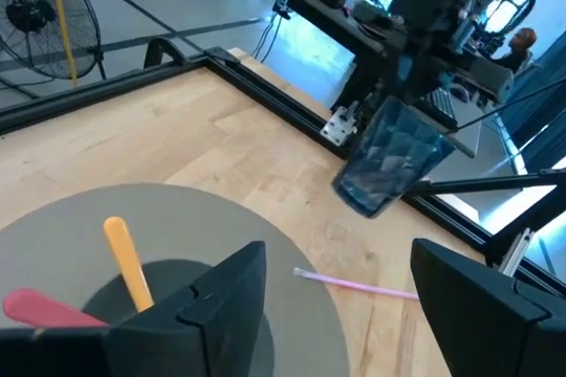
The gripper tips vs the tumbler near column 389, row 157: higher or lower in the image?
lower
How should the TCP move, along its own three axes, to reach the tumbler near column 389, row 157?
right 76 mm / down 31 mm / forward 248 mm
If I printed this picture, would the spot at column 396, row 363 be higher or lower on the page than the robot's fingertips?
lower
